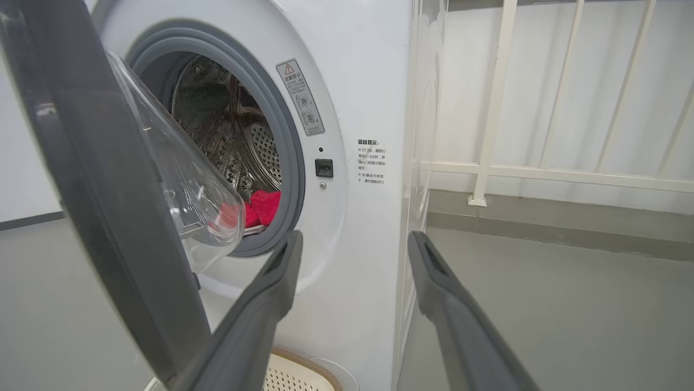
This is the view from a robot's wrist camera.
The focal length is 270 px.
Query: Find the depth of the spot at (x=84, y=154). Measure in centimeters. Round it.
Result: About 12 centimeters.
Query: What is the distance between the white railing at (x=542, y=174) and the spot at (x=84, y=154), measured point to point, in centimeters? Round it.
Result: About 117 centimeters.
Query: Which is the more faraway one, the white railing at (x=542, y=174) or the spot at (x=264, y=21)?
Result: The white railing at (x=542, y=174).
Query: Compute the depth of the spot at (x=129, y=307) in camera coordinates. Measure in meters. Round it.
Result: About 0.14 meters.
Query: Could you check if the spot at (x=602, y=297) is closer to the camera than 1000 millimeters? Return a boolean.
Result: True
